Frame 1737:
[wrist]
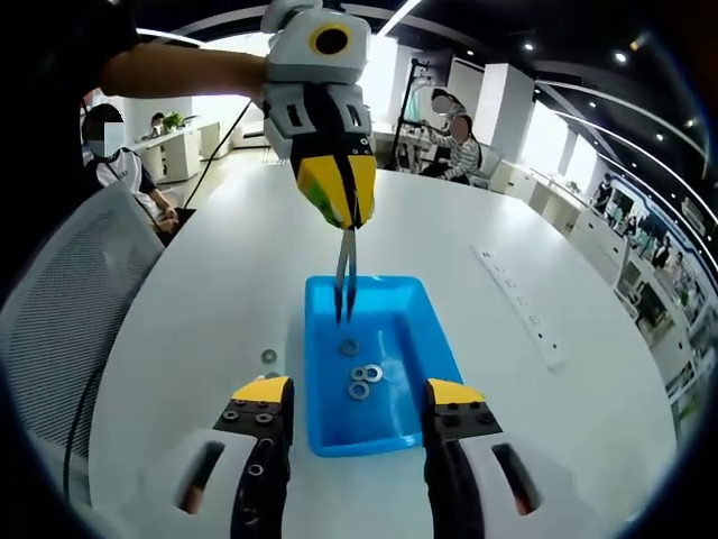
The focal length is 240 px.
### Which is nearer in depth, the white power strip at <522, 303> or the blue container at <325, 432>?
The blue container.

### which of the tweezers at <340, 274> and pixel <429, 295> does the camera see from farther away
That would be pixel <429, 295>.

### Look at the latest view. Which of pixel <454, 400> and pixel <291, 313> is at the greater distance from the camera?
I'd go with pixel <291, 313>.

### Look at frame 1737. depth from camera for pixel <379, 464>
I'd say 149 millimeters.

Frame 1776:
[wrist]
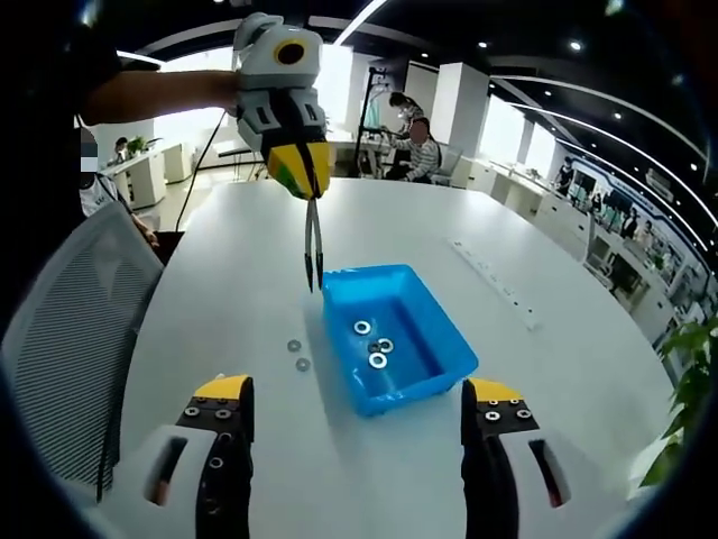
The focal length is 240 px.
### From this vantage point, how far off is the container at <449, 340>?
Roughly 234 millimeters.

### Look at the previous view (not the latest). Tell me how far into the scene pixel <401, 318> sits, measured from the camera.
Depth: 268 millimeters.

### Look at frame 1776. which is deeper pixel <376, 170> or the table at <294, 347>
Pixel <376, 170>, I'd say.

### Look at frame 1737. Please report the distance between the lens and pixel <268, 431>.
It's 63 millimeters away.

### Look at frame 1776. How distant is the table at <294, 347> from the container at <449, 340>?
Around 168 millimeters, point to point.

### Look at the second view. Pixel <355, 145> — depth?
It's 1975 millimeters away.

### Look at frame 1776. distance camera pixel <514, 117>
Looks like 3439 millimeters.

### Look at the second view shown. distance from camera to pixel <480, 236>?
The depth is 571 millimeters.

